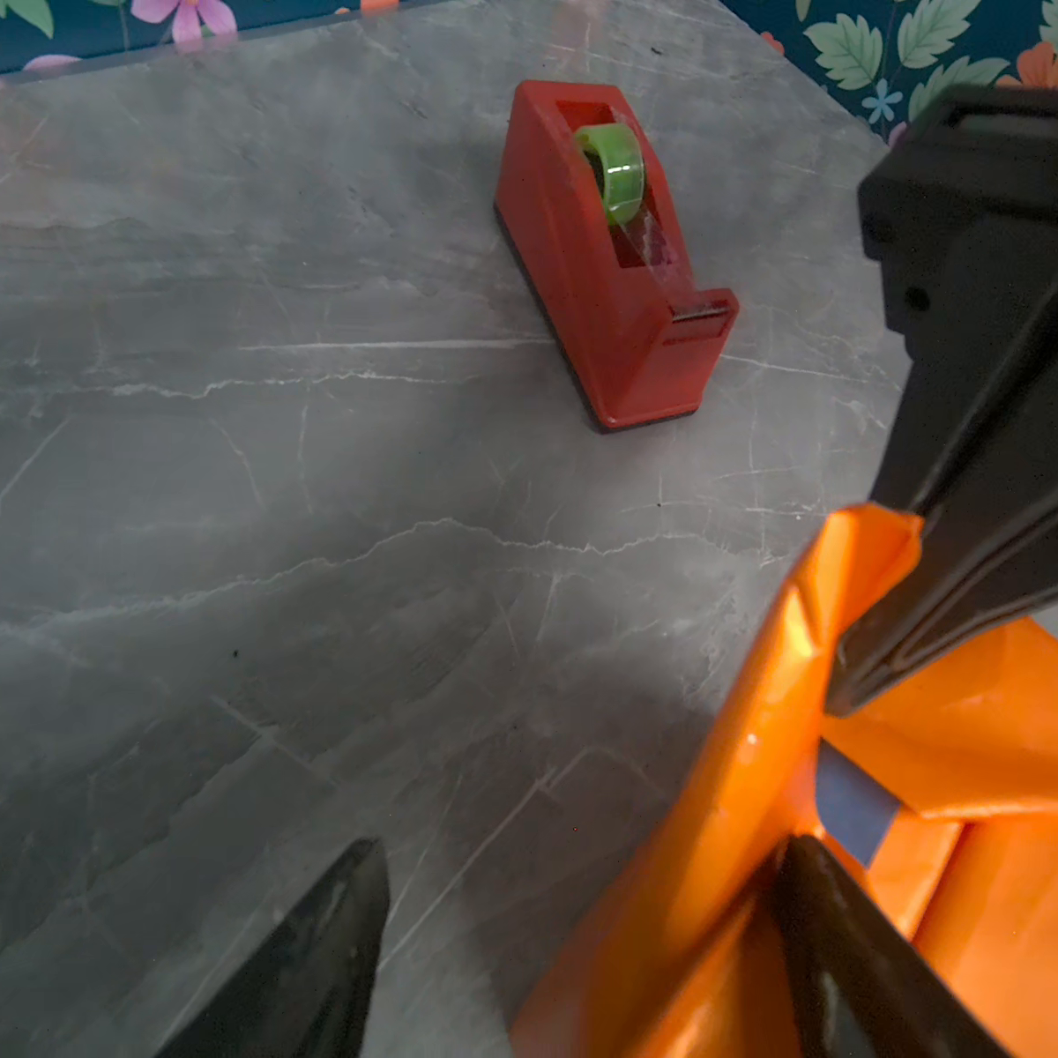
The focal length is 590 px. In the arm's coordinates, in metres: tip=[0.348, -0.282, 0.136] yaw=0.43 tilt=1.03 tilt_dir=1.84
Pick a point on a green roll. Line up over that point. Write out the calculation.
Green roll: pixel (623, 174)
Going straight down, the gripper lands at: (486, 898)
Offset right in the picture ≈ 0.031 m
Offset up in the picture ≈ 0.264 m
Picture right, in the arm's axes = (cos(yaw), sin(yaw)) = (cos(0.43), sin(0.43)) = (0.909, 0.417)
Picture up, in the arm's axes = (-sin(yaw), cos(yaw)) = (-0.417, 0.909)
Move = offset right × picture right + offset up × picture up = 0.031 × (0.909, 0.417) + 0.264 × (-0.417, 0.909) = (-0.082, 0.253) m
Goal = tip + move = (0.348, -0.282) + (-0.082, 0.253) = (0.266, -0.029) m
Length of the move = √((-0.082)² + 0.253²) = 0.266 m
Lined up before the move (within 0.02 m)? 0.266 ≥ 0.02, so no
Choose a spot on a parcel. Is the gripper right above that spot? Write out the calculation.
Parcel: pixel (1011, 750)
Going straight down, the gripper lands at: (486, 898)
Offset right in the picture ≈ 0.083 m
Offset up in the picture ≈ 0.019 m
Picture right, in the arm's axes = (cos(yaw), sin(yaw)) = (cos(0.43), sin(0.43)) = (0.909, 0.417)
Picture up, in the arm's axes = (-sin(yaw), cos(yaw)) = (-0.417, 0.909)
Move = offset right × picture right + offset up × picture up = 0.083 × (0.909, 0.417) + 0.019 × (-0.417, 0.909) = (0.068, 0.052) m
Goal = tip + move = (0.348, -0.282) + (0.068, 0.052) = (0.416, -0.230) m
Length of the move = √(0.068² + 0.052²) = 0.086 m
Lined up (within 0.02 m)? 0.086 ≥ 0.02, so no
